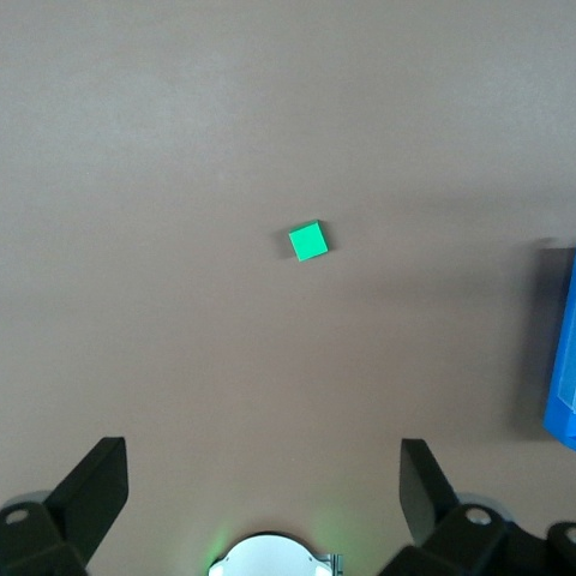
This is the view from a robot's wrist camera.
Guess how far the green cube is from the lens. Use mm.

546 mm

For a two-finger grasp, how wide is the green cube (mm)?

37 mm

